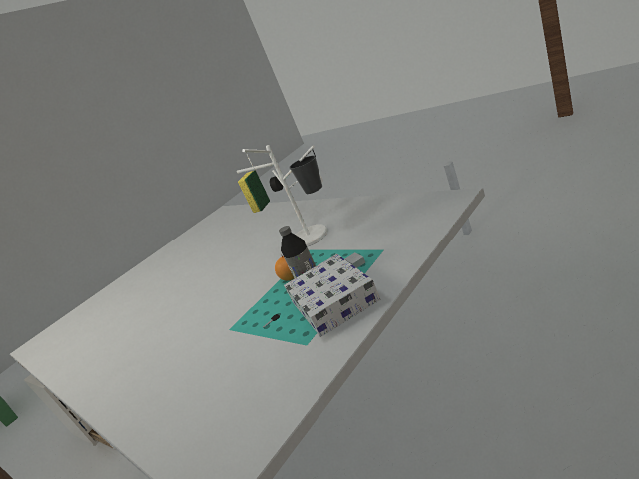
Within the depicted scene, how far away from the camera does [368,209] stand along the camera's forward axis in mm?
1485

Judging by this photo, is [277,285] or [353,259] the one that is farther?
[277,285]

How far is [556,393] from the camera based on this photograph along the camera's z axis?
155.6 cm

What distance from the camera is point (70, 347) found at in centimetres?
145.3

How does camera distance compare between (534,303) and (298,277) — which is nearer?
(298,277)

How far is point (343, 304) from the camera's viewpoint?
3.193ft

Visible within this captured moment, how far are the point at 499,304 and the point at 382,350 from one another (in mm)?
582

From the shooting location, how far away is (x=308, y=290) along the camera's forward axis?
1.05 meters

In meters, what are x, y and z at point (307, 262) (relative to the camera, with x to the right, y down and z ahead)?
(-0.032, 0.061, 1.151)

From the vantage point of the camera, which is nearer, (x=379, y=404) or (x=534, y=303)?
(x=379, y=404)

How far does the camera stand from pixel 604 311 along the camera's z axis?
1.78 metres

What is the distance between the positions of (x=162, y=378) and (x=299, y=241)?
0.47m

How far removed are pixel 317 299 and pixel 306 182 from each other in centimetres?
39.1

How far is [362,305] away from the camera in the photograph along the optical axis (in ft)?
3.26

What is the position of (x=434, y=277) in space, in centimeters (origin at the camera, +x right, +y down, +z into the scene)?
(63.4, 21.1, 243.3)

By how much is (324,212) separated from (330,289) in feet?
2.10

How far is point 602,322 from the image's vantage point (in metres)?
1.74
